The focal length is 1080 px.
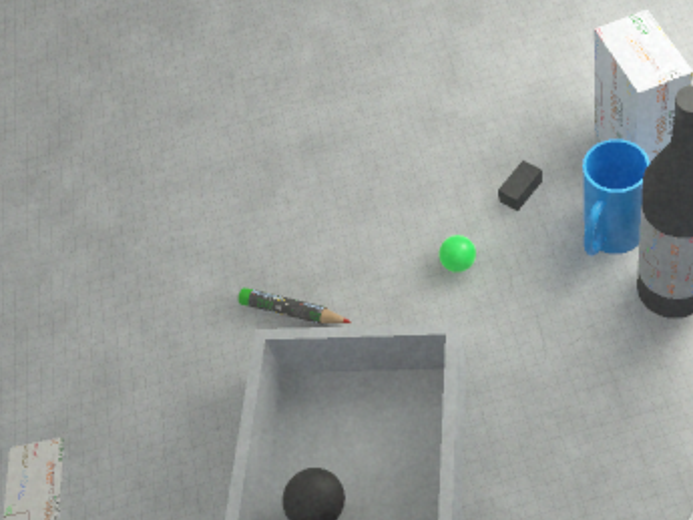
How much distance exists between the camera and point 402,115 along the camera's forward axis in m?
1.30

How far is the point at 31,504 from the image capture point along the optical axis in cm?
111.2

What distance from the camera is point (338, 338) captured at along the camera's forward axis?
1060mm

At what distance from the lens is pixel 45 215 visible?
4.305ft

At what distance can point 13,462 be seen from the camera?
3.745ft

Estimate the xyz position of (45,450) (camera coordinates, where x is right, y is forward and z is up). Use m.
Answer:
(-0.296, 1.142, -0.189)

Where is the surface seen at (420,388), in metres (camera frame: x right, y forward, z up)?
(0.076, 1.092, -0.129)

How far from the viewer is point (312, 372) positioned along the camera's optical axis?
44.35 inches

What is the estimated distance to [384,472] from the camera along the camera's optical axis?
1052 millimetres

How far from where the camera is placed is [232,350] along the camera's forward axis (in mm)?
1163

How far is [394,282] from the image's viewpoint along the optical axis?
117.0cm

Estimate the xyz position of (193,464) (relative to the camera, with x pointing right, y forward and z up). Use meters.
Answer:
(-0.146, 1.101, -0.200)
